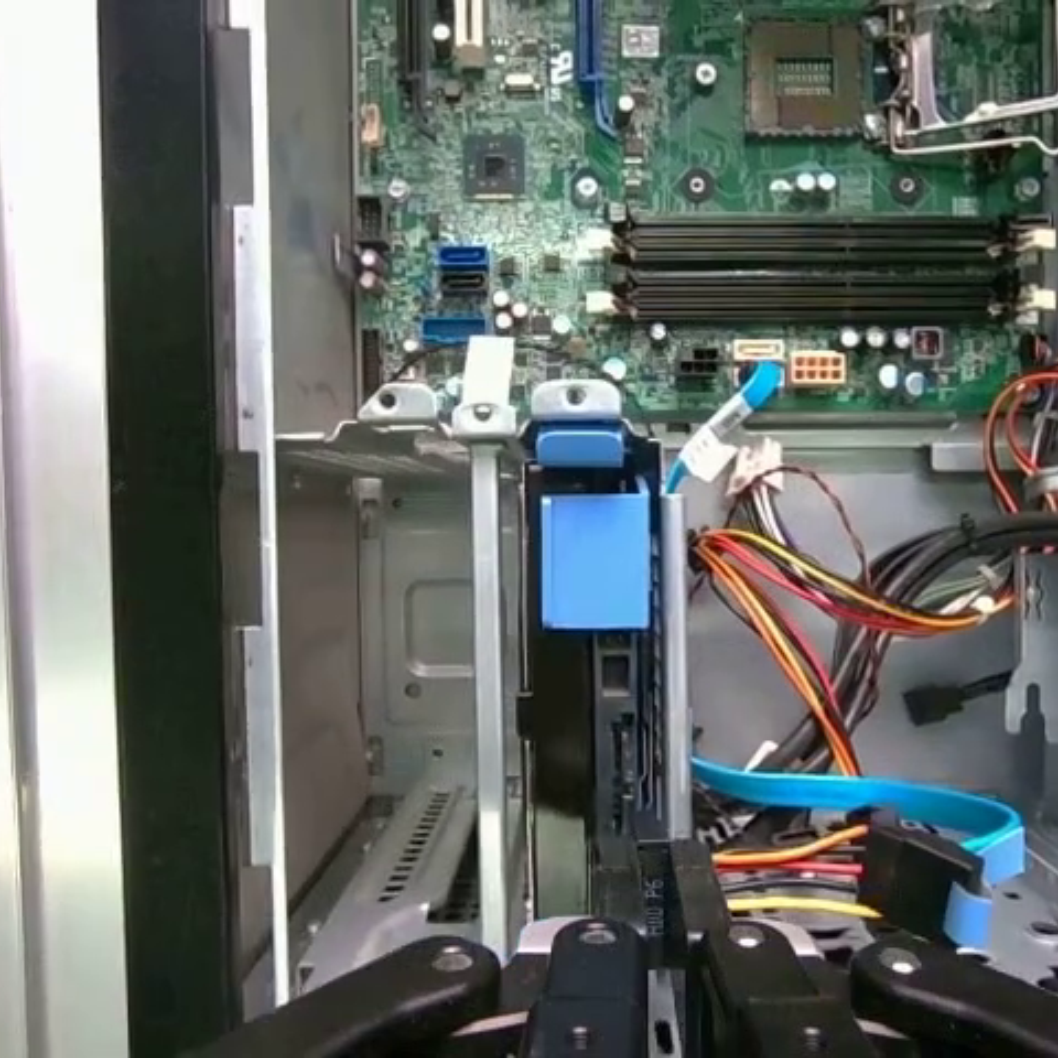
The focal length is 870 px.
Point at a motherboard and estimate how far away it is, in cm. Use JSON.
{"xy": [660, 192], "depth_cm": 31.0}
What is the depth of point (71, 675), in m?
0.328
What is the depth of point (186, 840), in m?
0.155
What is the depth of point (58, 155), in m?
0.321
